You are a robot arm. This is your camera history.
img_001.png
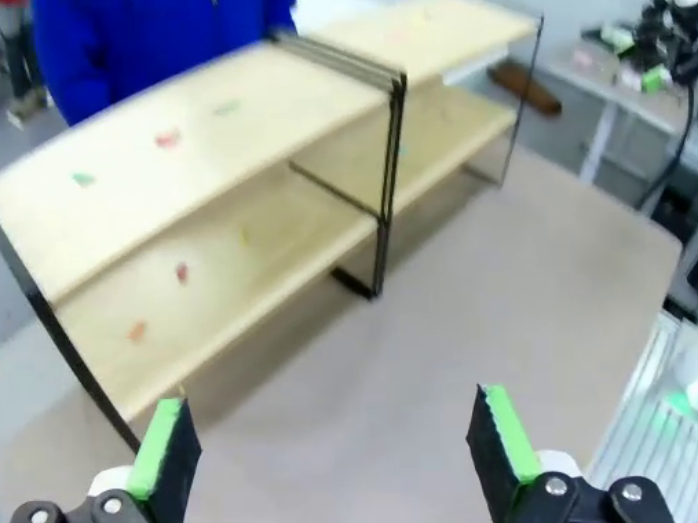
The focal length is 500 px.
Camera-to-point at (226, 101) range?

49.6 cm.

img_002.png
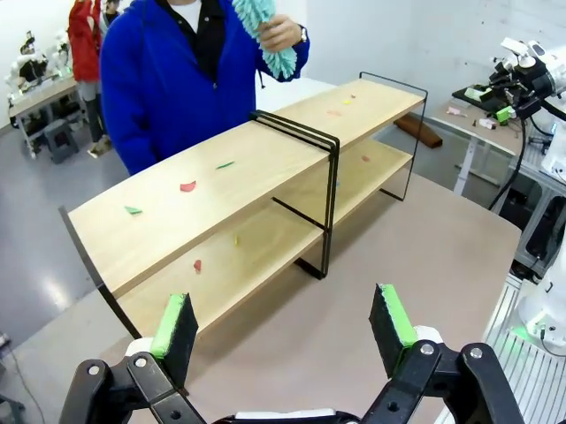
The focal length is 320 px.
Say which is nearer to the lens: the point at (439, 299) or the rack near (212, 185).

The rack near (212, 185).

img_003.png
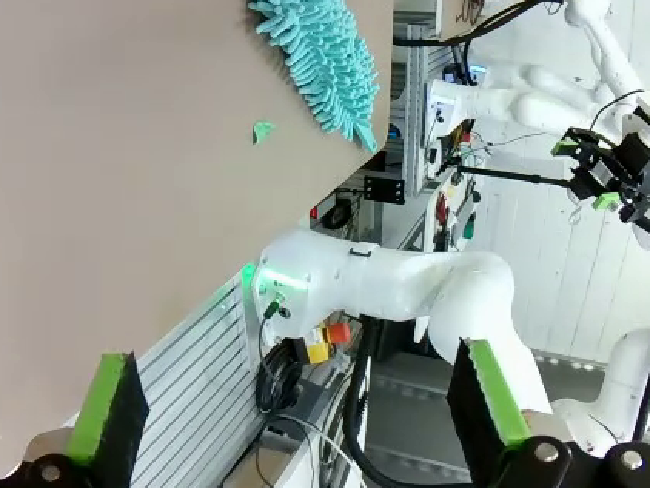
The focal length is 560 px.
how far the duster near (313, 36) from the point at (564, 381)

396.5 cm.

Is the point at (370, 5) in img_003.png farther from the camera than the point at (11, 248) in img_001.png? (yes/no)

Yes.

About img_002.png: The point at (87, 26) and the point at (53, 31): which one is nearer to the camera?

The point at (87, 26).

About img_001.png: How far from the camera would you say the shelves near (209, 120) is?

46.9 cm.

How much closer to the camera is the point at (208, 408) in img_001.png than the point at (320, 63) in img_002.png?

190.1 cm.

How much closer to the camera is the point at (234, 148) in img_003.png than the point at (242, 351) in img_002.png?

10.3 cm.

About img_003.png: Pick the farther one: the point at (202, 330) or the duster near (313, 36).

The point at (202, 330).

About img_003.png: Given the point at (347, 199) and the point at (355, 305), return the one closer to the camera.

The point at (355, 305).

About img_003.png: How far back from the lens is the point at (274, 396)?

101.3 cm.

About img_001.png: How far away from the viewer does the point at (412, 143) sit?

77.6 cm.

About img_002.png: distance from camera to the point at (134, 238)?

38.2 cm.

